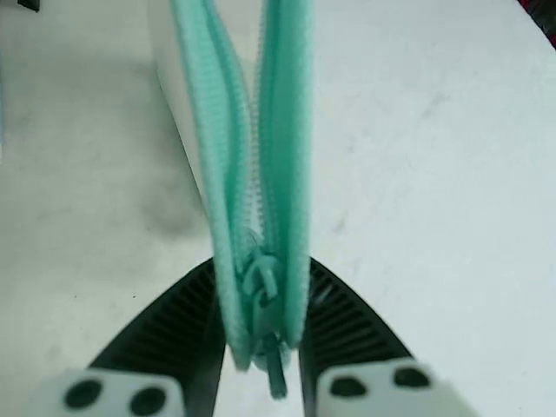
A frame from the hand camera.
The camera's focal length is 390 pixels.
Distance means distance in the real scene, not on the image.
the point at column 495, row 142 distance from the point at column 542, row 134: 0.05 m
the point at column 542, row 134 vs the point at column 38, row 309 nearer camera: the point at column 38, row 309
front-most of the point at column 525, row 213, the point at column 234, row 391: the point at column 234, row 391
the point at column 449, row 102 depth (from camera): 0.31 m
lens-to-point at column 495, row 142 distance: 0.32 m
